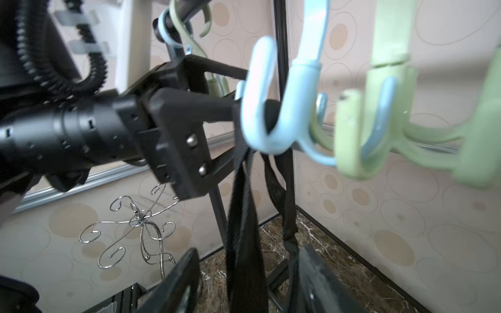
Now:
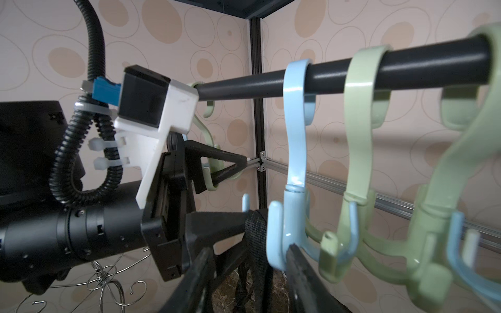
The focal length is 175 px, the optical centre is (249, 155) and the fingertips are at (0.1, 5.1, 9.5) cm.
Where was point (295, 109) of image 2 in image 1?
out of view
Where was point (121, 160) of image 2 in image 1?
[99, 45]
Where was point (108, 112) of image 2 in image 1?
out of view
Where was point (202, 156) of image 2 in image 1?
[206, 70]
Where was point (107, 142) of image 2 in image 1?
[76, 15]
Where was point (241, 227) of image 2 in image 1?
[227, 110]
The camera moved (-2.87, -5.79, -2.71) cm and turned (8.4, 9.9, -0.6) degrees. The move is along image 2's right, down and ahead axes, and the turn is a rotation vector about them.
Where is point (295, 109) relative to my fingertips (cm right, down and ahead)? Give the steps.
Match in image 1: out of view, so can't triangulate
Estimated depth ≈ 9.2 cm
Right of the camera = (x − centre x) × depth / focal length = (295 − 249) × 9.2 / 175 = 2.4 cm
Down from the camera = (y − centre y) × depth / focal length = (109 − 155) × 9.2 / 175 = -2.4 cm
From the fingertips = (right, down, depth) − fingertips = (2.4, -2.4, 9.2) − (0.1, 5.1, 9.5) = (2.3, -7.5, -0.3) cm
Between the fingers? no
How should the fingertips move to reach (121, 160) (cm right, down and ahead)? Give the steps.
Match in image 1: (99, 45)
Lens distortion: small
Corrected for the turn = (99, 45) rotated by (-8.4, -9.9, 0.6) degrees = (55, 60)
Disparity in y = 60 − 160 = -100 px
Pixels from centre = 60 − 155 = -95 px
Depth = (focal length × move down − pixels from centre × move ahead) / disparity = (175 × (-5.79) − (-95) × (-2.71)) / (-100) = (-1013.25 − 257.45) / (-100) = -1270.7 / (-100) = 12.7 cm
Right of the camera = (x − centre x) × depth / focal length = (121 − 249) × 12.7 / 175 = -9.3 cm
Down from the camera = (y − centre y) × depth / focal length = (160 − 155) × 12.7 / 175 = 0.4 cm
From the fingertips = (right, down, depth) − fingertips = (-9.3, 0.4, 12.7) − (0.1, 5.1, 9.5) = (-9.4, -4.7, 3.2) cm
Between the fingers? no
